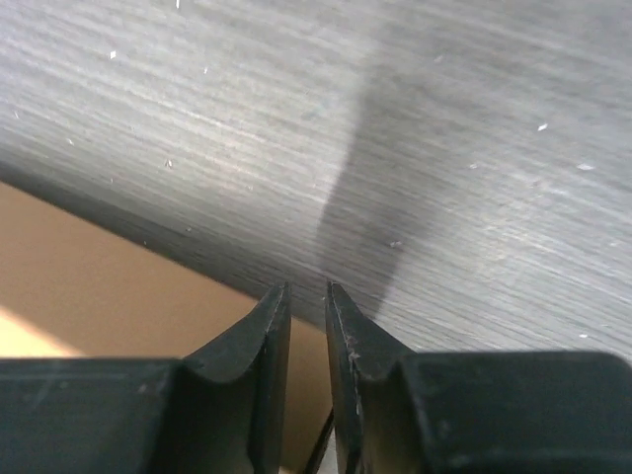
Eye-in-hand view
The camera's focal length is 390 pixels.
How far away does point (343, 199) sit from the point where this was shot?
Answer: ~17.4 cm
How far away does point (274, 248) sit from the point where this was shot?
Answer: ~19.5 cm
How far away does point (297, 121) sit from the point where this was shot?
Answer: ~16.6 cm
How far away does point (59, 30) sit from the point where this was shot?
Answer: ~18.0 cm
How far away does point (451, 215) sit from the point where this was shot?
Answer: ~16.3 cm
How far away does point (423, 54) sit from the point where this was shot?
Answer: ~14.2 cm
Depth of point (177, 19) from the viewer?
Answer: ~16.3 cm
